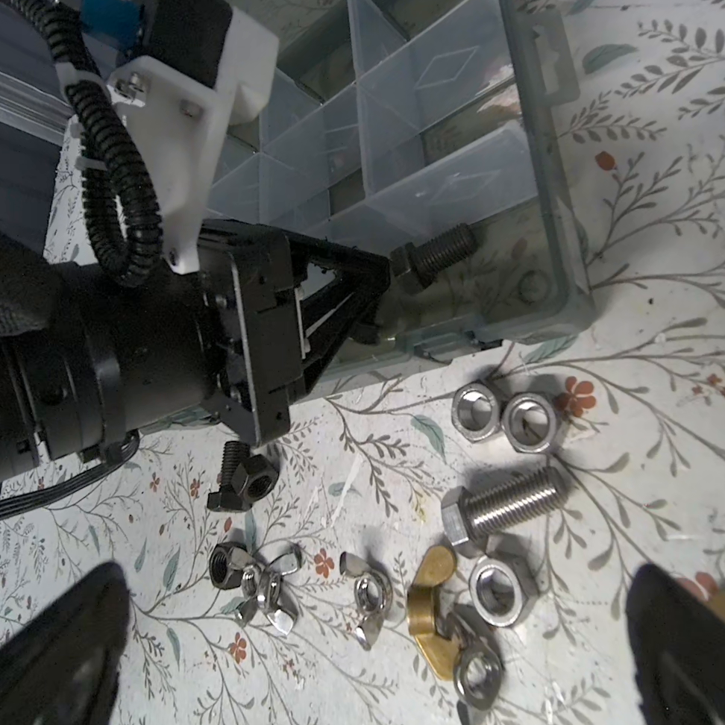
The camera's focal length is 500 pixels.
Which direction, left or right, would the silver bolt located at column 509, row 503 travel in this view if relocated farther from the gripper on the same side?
Right.
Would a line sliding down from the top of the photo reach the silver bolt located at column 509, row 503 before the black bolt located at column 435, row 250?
No.
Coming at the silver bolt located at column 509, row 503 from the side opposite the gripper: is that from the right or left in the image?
Right.
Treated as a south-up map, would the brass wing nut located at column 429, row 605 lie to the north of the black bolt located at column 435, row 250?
Yes.
